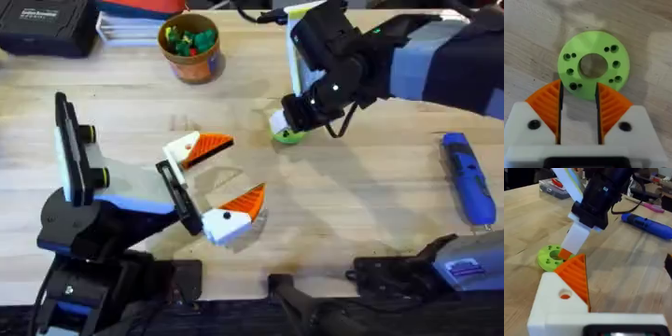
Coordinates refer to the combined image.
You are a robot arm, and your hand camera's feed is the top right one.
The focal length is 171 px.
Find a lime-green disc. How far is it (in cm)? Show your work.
Location: (593, 42)
Opposite edges: (559, 76), (626, 51)
Size in the image = sqrt((626 - 559)^2 + (76 - 51)^2) = 72 px
True size ≈ 8.9 cm
Distance from the camera = focal length * true size / size in the image = 171 * 8.9 / 72 = 21.1 cm
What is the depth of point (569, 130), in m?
0.27
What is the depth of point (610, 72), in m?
0.21
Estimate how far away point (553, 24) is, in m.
0.22
